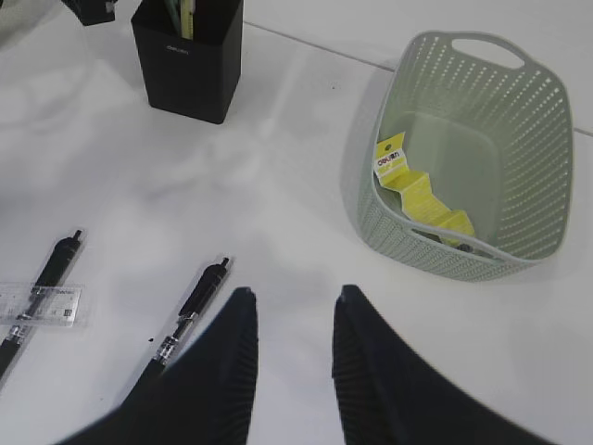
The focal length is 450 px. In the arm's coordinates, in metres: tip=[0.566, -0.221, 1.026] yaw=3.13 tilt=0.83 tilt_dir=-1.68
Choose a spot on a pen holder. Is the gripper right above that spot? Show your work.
Pen holder: pixel (192, 76)
Spot straight below the gripper: (253, 363)
Error right in the image ~ -0.060 m
Error up in the image ~ 0.232 m
Image right, in the arm's axes = (cos(yaw), sin(yaw)) = (cos(3.13), sin(3.13)) = (-1.000, 0.012)
Image up, in the arm's axes = (-sin(yaw), cos(yaw)) = (-0.012, -1.000)
Move = error right * image right + error up * image up = -0.060 * (-1.000, 0.012) + 0.232 * (-0.012, -1.000) = (0.057, -0.233) m
Goal = tip + move = (0.566, -0.221) + (0.057, -0.233) = (0.623, -0.454) m
Distance to move = sqrt(0.057**2 + (-0.233)**2) = 0.240 m
Lined up (within 0.02 m)? 0.240 >= 0.02, so no
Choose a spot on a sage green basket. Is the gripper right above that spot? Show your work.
Sage green basket: pixel (486, 125)
Spot straight below the gripper: (253, 363)
Error right in the image ~ 0.236 m
Error up in the image ~ 0.233 m
Image right, in the arm's axes = (cos(yaw), sin(yaw)) = (cos(3.13), sin(3.13)) = (-1.000, 0.012)
Image up, in the arm's axes = (-sin(yaw), cos(yaw)) = (-0.012, -1.000)
Move = error right * image right + error up * image up = 0.236 * (-1.000, 0.012) + 0.233 * (-0.012, -1.000) = (-0.239, -0.230) m
Goal = tip + move = (0.566, -0.221) + (-0.239, -0.230) = (0.327, -0.451) m
Distance to move = sqrt((-0.239)**2 + (-0.230)**2) = 0.332 m
Lined up (within 0.02 m)? 0.332 >= 0.02, so no
